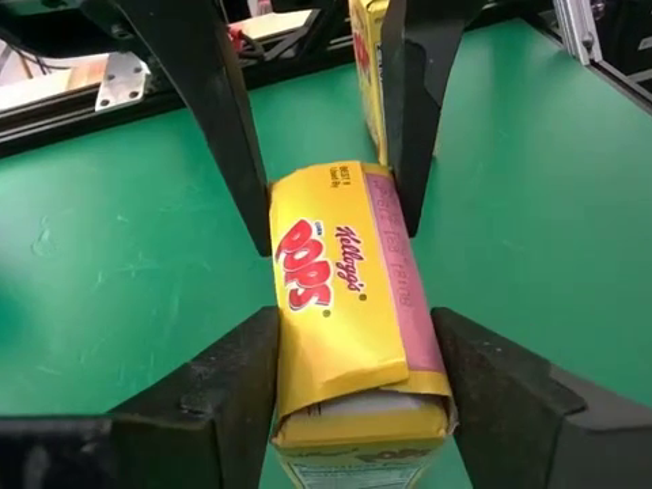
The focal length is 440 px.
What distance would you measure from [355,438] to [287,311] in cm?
3.0

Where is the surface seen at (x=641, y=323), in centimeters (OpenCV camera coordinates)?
(16.7, 4.2, 23.5)

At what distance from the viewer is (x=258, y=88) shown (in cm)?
46.1

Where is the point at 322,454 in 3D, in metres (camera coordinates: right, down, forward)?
(-0.001, 0.045, 0.093)

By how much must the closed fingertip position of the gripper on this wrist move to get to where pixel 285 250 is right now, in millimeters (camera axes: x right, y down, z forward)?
(-18, -19, 1)

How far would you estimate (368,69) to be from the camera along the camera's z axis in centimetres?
28.9

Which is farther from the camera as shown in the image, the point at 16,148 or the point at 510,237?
the point at 16,148

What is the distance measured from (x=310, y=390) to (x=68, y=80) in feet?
1.939

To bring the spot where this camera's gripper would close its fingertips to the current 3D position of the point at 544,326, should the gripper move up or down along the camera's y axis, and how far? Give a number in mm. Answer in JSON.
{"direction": "down", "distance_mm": 25}

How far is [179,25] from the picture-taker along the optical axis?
10.9 cm

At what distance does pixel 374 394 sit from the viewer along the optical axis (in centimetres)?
8.9

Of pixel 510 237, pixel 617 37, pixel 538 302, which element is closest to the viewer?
pixel 538 302

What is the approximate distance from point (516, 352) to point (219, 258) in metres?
0.256

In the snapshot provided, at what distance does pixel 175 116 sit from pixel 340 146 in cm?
18.8

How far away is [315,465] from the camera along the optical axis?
0.324 ft

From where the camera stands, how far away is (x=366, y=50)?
0.944ft

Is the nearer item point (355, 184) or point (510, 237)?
point (355, 184)

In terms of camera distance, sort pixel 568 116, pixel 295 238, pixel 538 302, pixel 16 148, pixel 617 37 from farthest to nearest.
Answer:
pixel 617 37, pixel 16 148, pixel 568 116, pixel 538 302, pixel 295 238

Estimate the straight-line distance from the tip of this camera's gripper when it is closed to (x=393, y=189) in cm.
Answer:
4.0

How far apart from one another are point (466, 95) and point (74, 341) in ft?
1.213

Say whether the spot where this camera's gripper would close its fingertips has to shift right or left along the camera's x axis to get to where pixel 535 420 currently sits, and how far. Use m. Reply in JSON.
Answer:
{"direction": "right", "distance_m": 0.023}

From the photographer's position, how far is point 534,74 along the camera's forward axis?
40.3 centimetres

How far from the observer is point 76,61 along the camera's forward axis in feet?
1.867

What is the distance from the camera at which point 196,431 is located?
0.052 m

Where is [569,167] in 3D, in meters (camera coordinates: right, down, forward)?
(0.175, -0.055, 0.319)

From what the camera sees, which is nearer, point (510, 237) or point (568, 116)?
point (510, 237)

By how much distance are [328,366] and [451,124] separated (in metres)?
0.329
